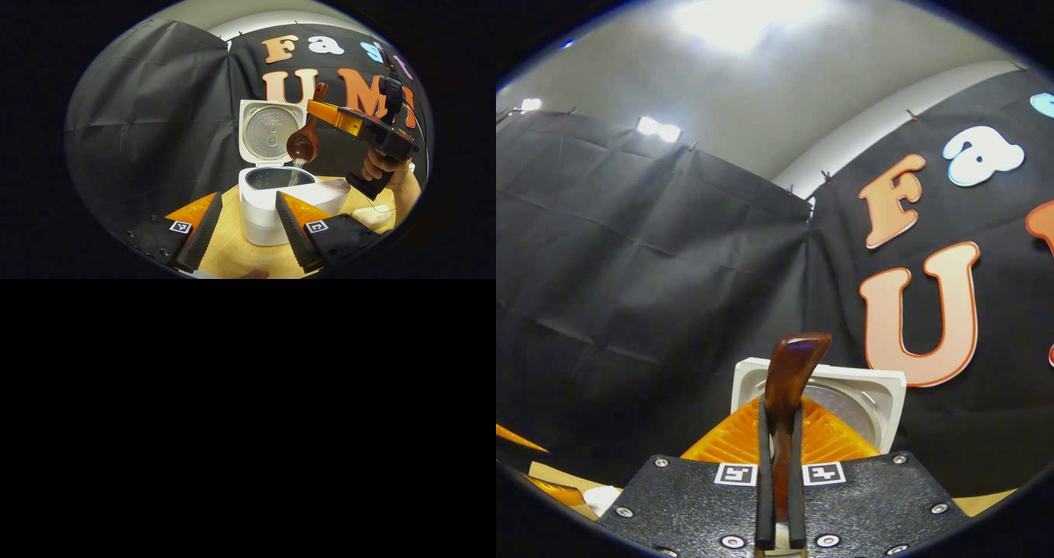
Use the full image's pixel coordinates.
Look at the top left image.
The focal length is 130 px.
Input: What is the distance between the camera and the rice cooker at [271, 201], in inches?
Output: 6.3 inches
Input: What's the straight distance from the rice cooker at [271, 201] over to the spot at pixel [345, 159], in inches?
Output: 24.6 inches
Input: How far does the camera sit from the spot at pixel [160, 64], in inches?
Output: 16.7 inches
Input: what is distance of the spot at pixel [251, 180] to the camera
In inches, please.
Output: 14.8 inches
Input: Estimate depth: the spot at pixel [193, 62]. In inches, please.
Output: 23.1 inches
